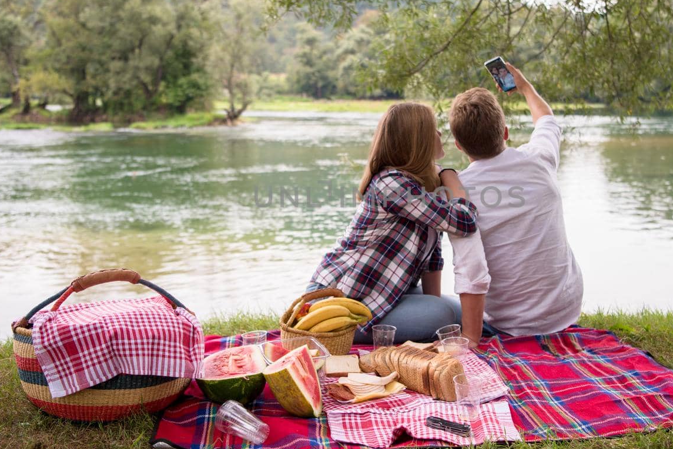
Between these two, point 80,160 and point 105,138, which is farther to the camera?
point 105,138

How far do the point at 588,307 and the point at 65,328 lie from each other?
20.1 feet

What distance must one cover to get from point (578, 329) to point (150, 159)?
831 inches

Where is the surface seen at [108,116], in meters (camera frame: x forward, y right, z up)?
(39.72, -12.73, 6.10)

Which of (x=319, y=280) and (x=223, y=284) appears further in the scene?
(x=223, y=284)

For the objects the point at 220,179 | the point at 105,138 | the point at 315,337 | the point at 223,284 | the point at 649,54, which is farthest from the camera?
the point at 105,138

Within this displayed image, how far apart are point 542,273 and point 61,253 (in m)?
9.44

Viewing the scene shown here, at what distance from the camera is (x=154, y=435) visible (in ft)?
9.46

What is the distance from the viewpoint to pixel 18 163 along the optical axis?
2288 centimetres

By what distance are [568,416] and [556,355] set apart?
793mm

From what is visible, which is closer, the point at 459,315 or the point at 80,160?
the point at 459,315

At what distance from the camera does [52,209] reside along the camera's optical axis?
15096mm

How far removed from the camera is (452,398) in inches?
121

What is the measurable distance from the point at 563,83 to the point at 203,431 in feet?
17.1

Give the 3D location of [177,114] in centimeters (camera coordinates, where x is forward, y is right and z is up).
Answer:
(4016, -902, 631)

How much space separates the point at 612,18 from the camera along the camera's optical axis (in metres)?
6.71

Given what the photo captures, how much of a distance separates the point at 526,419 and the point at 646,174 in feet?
56.4

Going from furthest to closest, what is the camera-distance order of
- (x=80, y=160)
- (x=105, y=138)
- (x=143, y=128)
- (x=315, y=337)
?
(x=143, y=128) > (x=105, y=138) > (x=80, y=160) > (x=315, y=337)

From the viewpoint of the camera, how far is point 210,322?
5.42 m

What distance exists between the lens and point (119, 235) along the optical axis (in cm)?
1231

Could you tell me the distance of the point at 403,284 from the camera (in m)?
3.69

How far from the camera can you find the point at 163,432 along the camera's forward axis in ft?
9.45

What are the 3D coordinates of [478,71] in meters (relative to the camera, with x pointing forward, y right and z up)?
(6.74, 1.40, 1.51)
